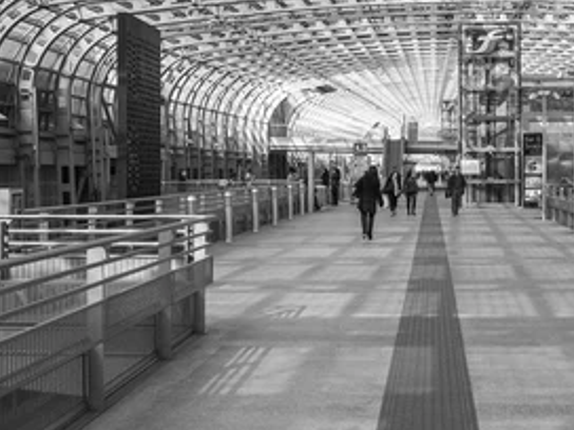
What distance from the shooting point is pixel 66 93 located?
142 ft

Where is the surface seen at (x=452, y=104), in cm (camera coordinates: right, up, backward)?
(1104, 738, -7203)

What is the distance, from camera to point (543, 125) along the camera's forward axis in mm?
39727

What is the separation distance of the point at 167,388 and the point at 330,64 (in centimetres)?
6338

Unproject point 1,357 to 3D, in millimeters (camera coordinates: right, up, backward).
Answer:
(-1437, -714, -5748)

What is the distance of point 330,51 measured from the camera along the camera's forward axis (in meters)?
63.1

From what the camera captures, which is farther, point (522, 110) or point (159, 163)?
point (522, 110)

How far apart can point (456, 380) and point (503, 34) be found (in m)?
37.2

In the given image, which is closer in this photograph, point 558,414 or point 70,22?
point 558,414

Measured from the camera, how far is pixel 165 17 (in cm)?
4373

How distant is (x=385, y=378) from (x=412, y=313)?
12.7 feet

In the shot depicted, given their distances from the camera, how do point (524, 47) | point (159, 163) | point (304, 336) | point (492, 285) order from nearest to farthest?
point (304, 336)
point (492, 285)
point (159, 163)
point (524, 47)

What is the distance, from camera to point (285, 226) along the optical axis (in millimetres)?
29846

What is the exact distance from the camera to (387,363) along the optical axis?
9094 mm

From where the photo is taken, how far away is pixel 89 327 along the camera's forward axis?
287 inches

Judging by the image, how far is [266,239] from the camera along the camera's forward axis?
2488 centimetres

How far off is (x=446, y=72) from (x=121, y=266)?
70.5m

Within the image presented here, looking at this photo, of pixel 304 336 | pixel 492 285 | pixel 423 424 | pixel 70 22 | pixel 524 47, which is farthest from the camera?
pixel 524 47

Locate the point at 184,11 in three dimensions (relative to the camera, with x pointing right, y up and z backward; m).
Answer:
(-3.93, 7.86, -42.27)

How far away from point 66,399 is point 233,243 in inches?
648

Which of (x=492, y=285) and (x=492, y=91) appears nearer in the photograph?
(x=492, y=285)

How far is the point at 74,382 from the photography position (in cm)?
732

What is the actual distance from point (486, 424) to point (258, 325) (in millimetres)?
4760
